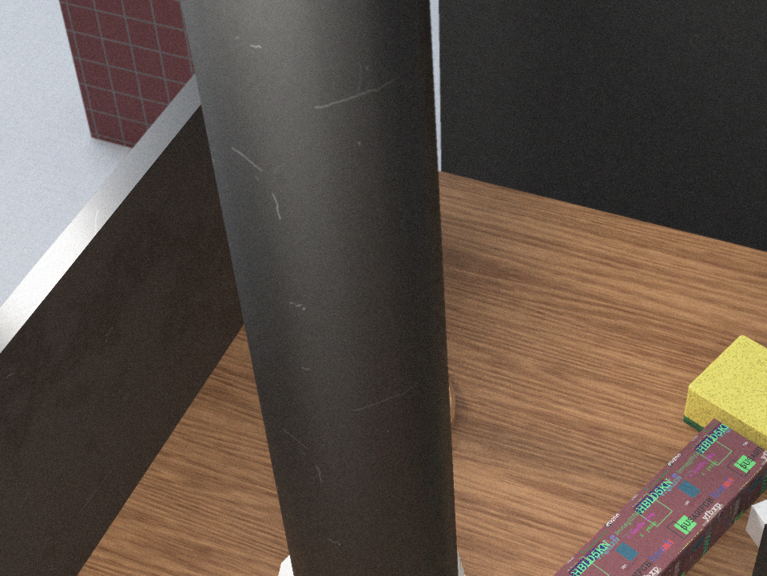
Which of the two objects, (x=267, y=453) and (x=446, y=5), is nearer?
(x=267, y=453)

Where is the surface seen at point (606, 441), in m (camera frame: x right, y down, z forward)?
(0.159, 0.109, 1.030)

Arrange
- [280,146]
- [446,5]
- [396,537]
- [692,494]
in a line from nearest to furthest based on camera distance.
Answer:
1. [280,146]
2. [396,537]
3. [692,494]
4. [446,5]

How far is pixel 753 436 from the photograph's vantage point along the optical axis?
990 mm

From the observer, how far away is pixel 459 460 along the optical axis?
1.02 m

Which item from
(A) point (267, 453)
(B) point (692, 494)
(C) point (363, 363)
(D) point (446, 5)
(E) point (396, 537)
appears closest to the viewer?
(C) point (363, 363)

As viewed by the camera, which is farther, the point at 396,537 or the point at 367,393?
the point at 396,537

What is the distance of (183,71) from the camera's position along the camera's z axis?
2363mm

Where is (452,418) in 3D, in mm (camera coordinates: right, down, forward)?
(50, 94, 1035)

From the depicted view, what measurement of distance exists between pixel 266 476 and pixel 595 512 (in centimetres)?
23.1

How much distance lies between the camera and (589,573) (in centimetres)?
90.9

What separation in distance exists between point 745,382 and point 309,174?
0.60 m

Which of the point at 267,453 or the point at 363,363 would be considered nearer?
the point at 363,363

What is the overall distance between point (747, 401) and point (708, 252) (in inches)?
7.59

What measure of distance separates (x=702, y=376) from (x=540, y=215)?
0.24m

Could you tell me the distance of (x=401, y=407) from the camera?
0.59 meters

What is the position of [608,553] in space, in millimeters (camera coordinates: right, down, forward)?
(143, 169, 919)

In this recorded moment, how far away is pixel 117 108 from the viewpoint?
8.170 ft

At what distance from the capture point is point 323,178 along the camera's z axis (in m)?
0.49

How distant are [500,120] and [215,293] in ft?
1.75

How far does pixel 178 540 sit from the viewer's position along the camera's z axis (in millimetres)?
985

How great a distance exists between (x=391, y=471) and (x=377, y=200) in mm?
155

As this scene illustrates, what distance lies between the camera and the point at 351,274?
52.7 centimetres
